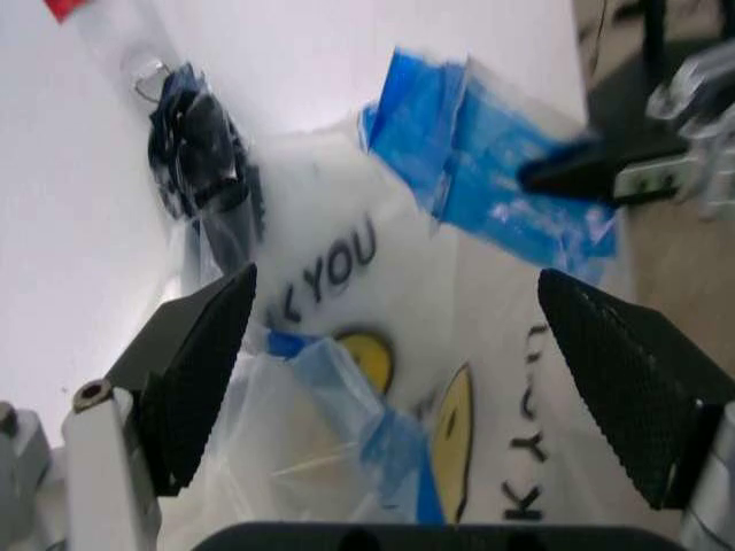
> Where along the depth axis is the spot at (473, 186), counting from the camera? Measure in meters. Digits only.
0.182
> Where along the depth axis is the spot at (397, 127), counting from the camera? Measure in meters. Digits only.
0.194
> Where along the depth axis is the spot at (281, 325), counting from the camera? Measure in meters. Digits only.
0.278
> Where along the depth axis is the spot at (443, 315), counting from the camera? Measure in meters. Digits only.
0.352
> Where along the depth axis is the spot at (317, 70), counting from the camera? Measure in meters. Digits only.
0.291
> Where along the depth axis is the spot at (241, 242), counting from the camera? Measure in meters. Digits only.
0.247
